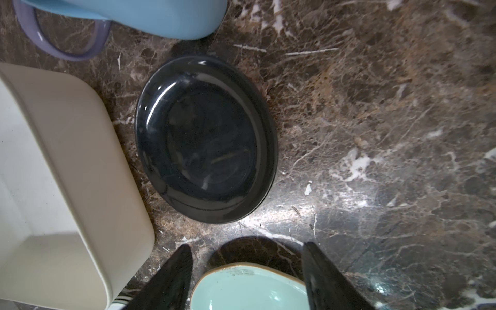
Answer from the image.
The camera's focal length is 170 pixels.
* **fingertip-to-black plate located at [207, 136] lateral offset:** 39 mm to the left.
* **in-plane offset from the tool axis to the blue mug:** 39 mm to the left and 110 mm up.
* **Image-frame vertical shift to point the gripper at the black plate:** Up.
* **the blue mug forward separation from the jaw tips along the gripper's pointing direction:** 76 mm.
